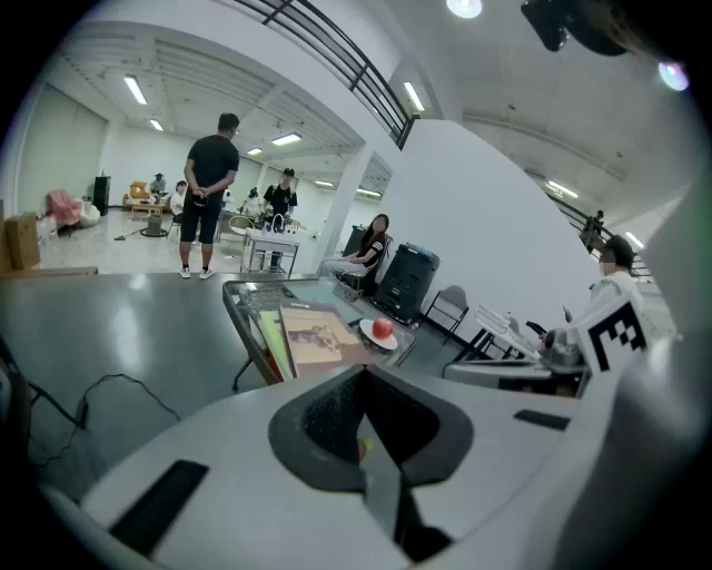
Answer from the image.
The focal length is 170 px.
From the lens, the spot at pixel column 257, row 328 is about 42 cm away.
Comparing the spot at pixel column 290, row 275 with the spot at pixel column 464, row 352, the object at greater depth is the spot at pixel column 290, row 275.
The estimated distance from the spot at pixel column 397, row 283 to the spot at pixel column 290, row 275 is 159 cm.
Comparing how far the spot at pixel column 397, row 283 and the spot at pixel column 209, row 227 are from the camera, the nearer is the spot at pixel column 209, row 227.
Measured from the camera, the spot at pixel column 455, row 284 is 240 cm away.
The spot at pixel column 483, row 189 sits 210 cm from the camera.
